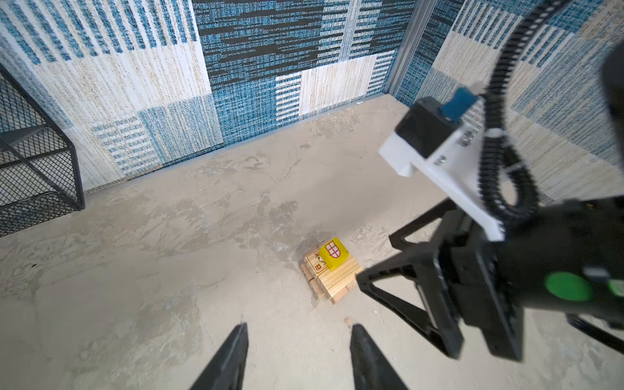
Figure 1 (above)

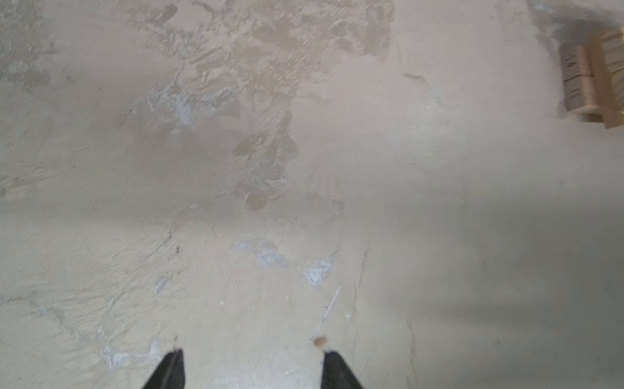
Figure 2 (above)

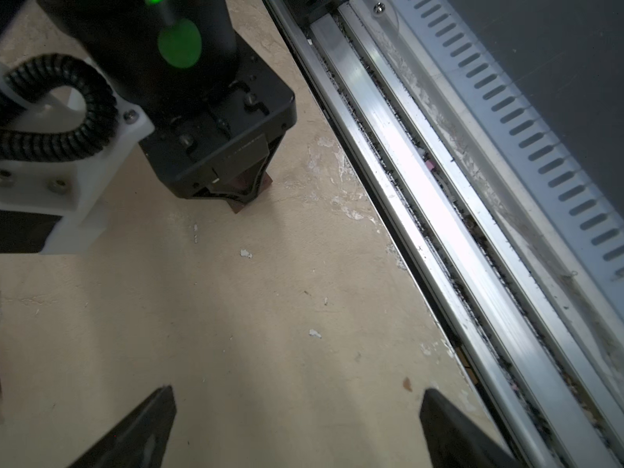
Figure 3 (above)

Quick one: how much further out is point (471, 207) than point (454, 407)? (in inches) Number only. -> 4.9
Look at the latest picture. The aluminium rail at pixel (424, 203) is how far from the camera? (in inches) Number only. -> 8.2
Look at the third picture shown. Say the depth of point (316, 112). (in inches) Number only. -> 9.0
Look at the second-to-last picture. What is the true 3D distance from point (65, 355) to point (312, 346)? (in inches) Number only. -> 6.2
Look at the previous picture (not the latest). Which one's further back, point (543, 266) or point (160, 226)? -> point (543, 266)
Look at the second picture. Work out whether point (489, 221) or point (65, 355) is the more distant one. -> point (489, 221)
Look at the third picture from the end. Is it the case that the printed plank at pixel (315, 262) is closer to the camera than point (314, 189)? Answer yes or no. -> Yes
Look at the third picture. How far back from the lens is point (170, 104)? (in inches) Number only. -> 4.0
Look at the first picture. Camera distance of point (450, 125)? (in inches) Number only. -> 5.1
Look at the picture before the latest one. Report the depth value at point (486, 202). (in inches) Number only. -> 11.0
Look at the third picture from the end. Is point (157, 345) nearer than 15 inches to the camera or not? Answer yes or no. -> Yes
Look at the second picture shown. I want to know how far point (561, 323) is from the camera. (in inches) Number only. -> 11.1
